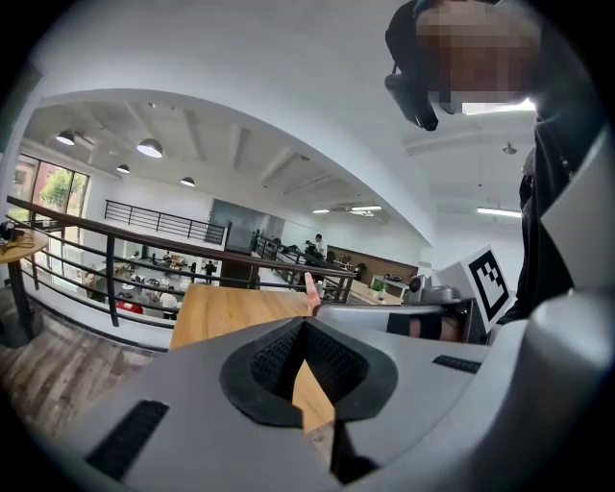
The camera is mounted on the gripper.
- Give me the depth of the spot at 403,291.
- roughly 144.0 inches
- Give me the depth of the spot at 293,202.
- roughly 262.1 inches
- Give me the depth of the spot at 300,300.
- roughly 46.1 inches
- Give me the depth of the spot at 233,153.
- roughly 159.5 inches
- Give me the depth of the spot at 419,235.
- roughly 113.3 inches
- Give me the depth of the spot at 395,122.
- roughly 66.0 inches
